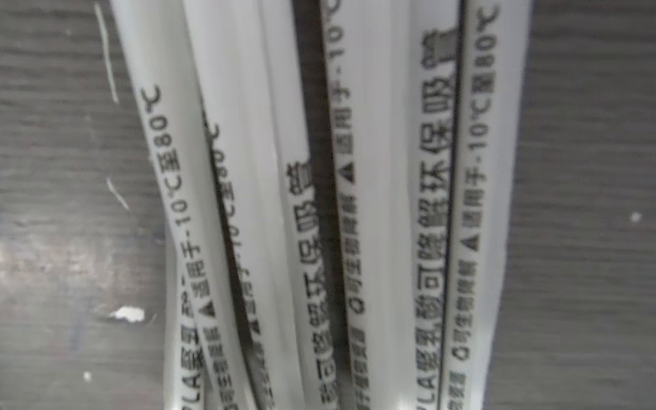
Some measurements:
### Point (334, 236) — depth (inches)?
3.7

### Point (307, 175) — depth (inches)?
3.2

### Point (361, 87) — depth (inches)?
3.0

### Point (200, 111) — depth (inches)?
2.8

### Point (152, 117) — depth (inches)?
2.7

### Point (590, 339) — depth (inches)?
4.7

